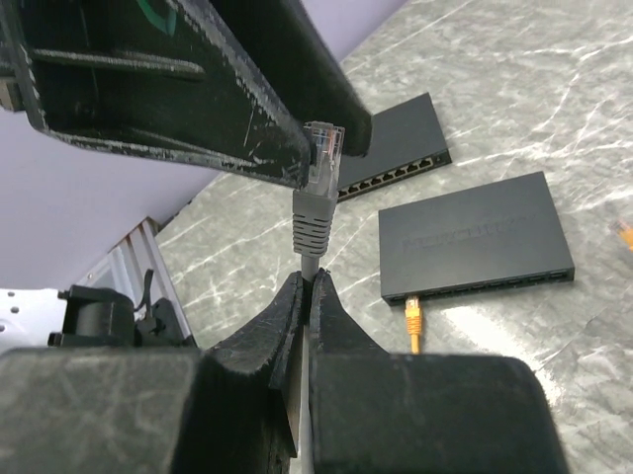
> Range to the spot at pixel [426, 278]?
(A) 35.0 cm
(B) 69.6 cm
(A) 35.0 cm
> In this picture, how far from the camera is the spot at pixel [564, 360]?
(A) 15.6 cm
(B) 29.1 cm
(B) 29.1 cm
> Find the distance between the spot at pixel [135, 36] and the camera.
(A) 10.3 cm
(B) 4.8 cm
(A) 10.3 cm
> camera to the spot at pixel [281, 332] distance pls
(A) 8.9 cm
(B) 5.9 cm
(A) 8.9 cm
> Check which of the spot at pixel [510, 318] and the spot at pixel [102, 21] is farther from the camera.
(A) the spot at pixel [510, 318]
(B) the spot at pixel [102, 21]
(A) the spot at pixel [510, 318]
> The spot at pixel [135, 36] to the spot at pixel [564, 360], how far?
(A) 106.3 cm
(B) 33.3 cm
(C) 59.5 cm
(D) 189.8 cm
(B) 33.3 cm
